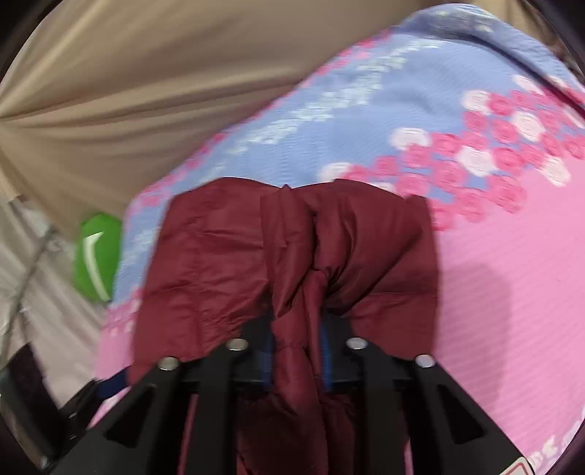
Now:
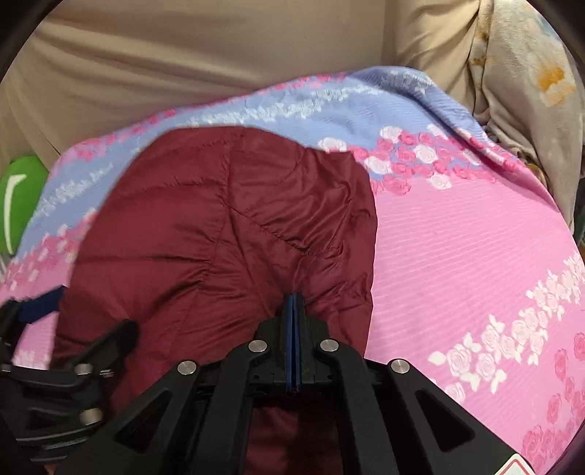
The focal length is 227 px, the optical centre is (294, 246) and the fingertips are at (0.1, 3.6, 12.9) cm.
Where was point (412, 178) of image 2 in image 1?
[523, 174]
